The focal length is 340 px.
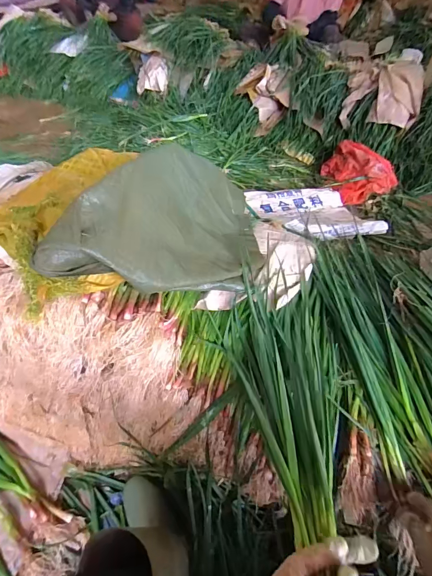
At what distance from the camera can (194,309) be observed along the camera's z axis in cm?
70.6

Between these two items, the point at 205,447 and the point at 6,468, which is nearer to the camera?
the point at 205,447

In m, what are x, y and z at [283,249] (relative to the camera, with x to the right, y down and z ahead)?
(0.151, -0.086, 0.764)

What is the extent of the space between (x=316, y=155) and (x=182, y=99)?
2.843 ft

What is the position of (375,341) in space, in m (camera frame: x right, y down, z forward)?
(0.305, 0.102, 0.656)

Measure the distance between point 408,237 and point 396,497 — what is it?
122.4 centimetres

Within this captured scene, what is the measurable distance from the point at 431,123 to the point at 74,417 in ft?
6.63

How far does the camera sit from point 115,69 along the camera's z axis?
88.76 inches

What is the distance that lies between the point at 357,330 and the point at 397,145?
1538mm

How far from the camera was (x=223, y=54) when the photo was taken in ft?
6.73

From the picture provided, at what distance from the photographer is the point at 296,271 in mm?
754

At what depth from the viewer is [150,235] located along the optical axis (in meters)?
0.58

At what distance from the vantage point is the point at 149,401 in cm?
61.7

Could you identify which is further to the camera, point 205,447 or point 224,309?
point 224,309

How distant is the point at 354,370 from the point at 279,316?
0.17 m

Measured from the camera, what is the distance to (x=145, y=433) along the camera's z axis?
0.64 meters

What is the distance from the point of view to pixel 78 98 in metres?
2.34

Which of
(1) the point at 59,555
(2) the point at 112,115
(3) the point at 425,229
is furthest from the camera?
(2) the point at 112,115

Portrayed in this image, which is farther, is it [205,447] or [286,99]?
[286,99]

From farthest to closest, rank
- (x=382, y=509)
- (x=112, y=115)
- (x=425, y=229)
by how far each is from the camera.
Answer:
(x=112, y=115) → (x=425, y=229) → (x=382, y=509)

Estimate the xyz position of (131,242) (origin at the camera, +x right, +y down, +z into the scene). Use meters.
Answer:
(-0.134, -0.072, 0.544)

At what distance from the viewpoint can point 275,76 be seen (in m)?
2.00

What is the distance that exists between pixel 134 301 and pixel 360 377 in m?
0.43
